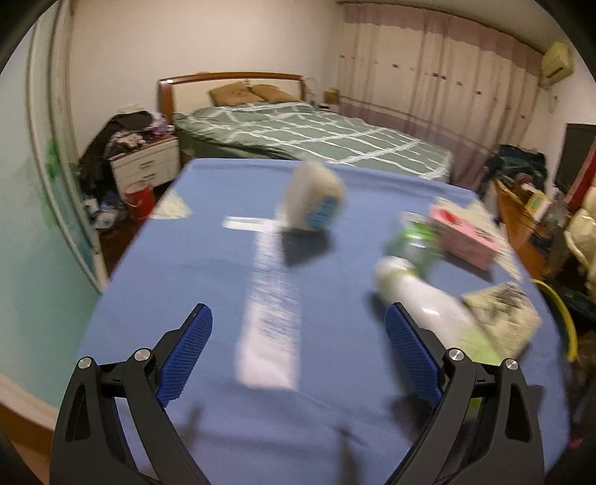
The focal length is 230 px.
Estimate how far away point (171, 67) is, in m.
1.387
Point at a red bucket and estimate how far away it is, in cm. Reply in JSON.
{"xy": [140, 200], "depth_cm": 138.2}
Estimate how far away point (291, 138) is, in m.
1.238
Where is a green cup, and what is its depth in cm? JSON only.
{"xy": [414, 239], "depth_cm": 20.6}
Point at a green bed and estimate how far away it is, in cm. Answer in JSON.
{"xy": [309, 131], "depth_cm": 145.6}
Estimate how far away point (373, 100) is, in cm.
258.7
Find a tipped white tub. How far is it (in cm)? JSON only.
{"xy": [313, 202], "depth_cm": 22.5}
